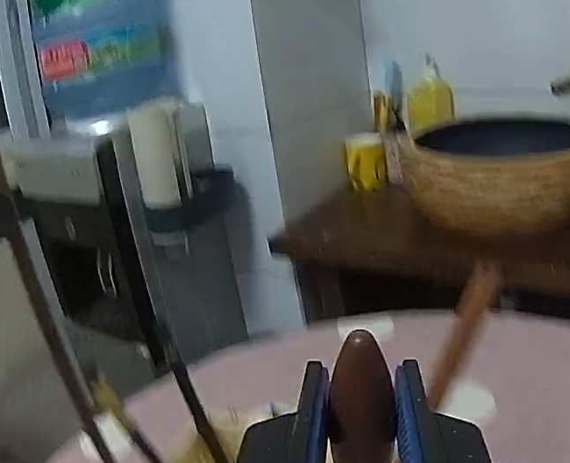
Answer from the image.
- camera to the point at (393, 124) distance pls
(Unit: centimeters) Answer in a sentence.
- The camera sees the point at (393, 124) at a depth of 122.9 centimeters.
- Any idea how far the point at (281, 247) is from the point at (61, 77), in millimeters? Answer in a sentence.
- The vector from the point at (281, 247) to the point at (61, 77) has a length of 533 millimeters.
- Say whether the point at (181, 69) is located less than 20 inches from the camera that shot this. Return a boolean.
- False
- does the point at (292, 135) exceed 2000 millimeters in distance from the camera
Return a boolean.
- False
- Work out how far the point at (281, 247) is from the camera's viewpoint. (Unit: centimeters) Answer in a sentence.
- From the lens, the point at (281, 247) is about 102.2 centimeters away.
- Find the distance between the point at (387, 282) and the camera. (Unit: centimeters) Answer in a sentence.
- The point at (387, 282) has a depth from the camera of 107.5 centimeters.
